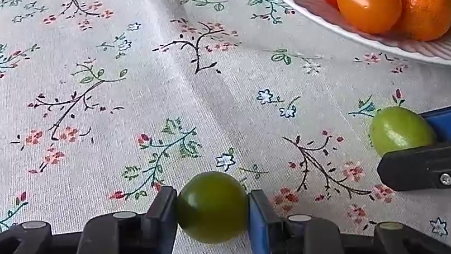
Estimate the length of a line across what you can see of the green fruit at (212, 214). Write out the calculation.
Actual span ≈ 2.7 cm
Edges: (212, 172), (212, 243)
Apparent span = 243 - 172 = 71 px
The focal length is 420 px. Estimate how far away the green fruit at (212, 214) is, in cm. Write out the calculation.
Distance from the camera = focal length · actual span / apparent span = 420 · 2.7 / 71 = 16.0 cm
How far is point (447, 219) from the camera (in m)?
0.160
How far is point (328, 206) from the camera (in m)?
0.171
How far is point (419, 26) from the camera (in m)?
0.202
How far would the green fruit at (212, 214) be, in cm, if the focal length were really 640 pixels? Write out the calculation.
Distance from the camera = focal length · actual span / apparent span = 640 · 2.7 / 71 = 24.3 cm
